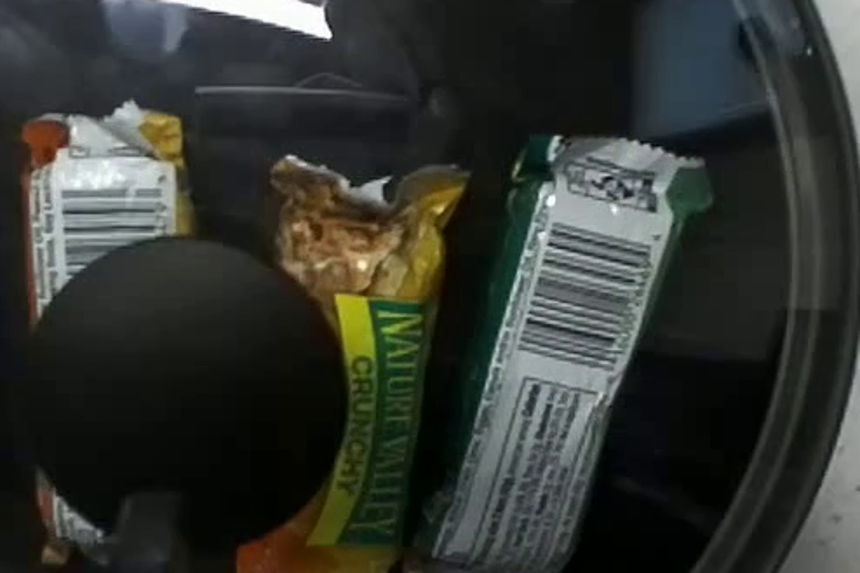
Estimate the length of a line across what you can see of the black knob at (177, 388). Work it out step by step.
Physical span ≈ 5.5 cm
Edge pixels: (29, 357), (341, 423)
Apparent span = sqrt((341 - 29)^2 + (423 - 357)^2) = 319 px
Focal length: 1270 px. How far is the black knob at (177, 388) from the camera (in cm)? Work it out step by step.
Distance from the camera = focal length * physical span / apparent span = 1270 * 5.5 / 319 = 21.9 cm
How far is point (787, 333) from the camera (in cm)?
28.4
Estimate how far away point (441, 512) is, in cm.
32.8
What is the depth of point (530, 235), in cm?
30.4
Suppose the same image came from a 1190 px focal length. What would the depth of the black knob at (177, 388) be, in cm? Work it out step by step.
Distance from the camera = focal length * physical span / apparent span = 1190 * 5.5 / 319 = 20.5 cm
